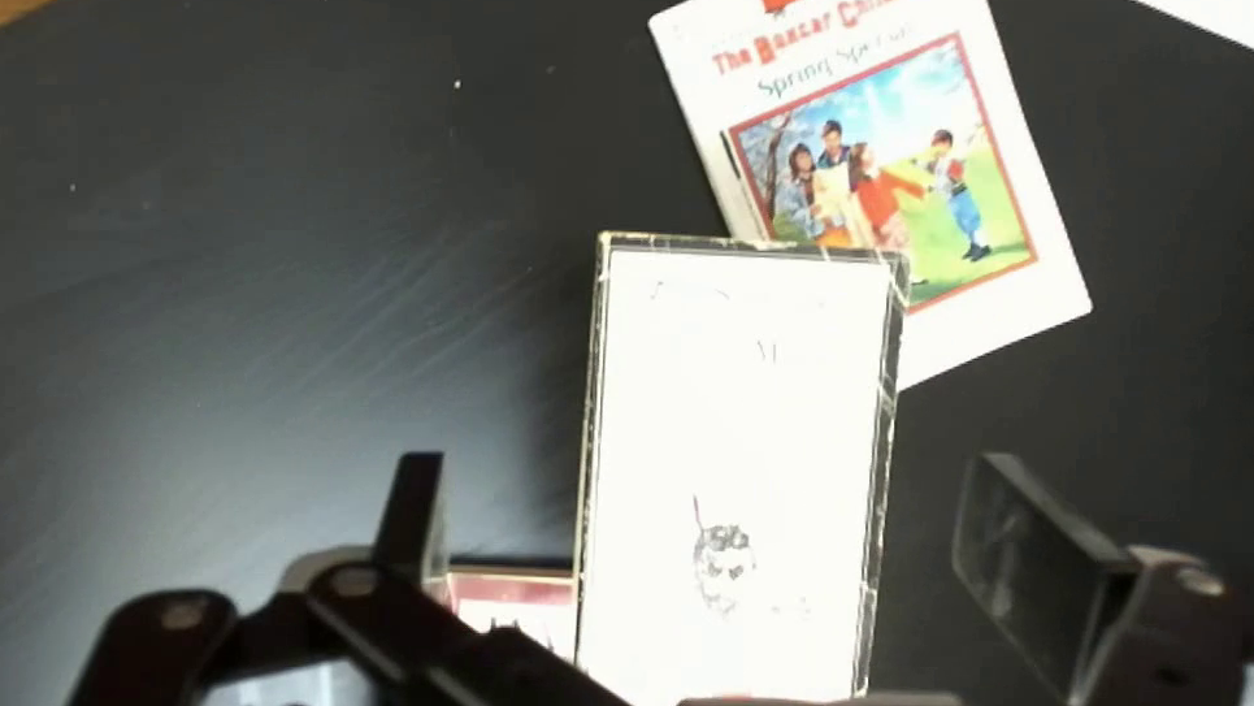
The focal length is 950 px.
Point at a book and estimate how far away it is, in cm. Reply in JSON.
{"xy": [834, 59], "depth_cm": 40.7}
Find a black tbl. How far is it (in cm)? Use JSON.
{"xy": [159, 267], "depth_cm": 40.8}
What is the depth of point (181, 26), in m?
0.396
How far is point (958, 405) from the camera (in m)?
0.444
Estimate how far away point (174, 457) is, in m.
0.420
